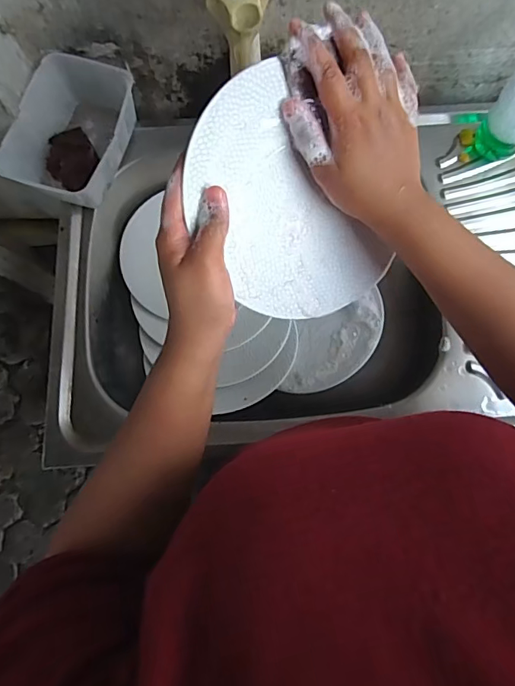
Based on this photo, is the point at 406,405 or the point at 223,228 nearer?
the point at 223,228

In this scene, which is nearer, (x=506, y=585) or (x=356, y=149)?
(x=506, y=585)

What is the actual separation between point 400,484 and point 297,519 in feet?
0.18

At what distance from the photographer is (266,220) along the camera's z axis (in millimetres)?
382

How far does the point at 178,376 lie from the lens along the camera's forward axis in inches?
14.05

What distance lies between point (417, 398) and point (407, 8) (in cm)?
43.0

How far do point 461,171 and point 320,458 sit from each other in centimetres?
47.1

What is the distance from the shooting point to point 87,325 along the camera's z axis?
586 millimetres

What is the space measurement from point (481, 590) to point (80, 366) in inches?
19.00

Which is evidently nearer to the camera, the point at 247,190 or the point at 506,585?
the point at 506,585

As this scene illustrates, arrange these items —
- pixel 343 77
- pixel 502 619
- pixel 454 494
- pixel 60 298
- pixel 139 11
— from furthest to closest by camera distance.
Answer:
pixel 60 298
pixel 139 11
pixel 343 77
pixel 454 494
pixel 502 619

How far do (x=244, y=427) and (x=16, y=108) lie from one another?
0.45 m

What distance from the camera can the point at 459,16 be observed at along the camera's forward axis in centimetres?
47.8

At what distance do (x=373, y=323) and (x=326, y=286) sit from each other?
20.9 centimetres

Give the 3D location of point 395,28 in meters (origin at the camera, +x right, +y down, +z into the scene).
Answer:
(0.157, -0.358, 0.500)

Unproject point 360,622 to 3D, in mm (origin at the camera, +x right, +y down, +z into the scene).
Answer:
(43, 113, 200)

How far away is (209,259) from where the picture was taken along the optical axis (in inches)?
13.24

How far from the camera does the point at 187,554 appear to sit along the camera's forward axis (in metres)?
0.25

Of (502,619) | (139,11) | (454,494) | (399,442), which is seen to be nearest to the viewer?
(502,619)

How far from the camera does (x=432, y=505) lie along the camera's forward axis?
23.3cm

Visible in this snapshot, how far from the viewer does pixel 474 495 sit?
23.2 centimetres

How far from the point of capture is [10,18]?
0.51m

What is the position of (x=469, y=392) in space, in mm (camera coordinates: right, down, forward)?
(241, 54, 525)
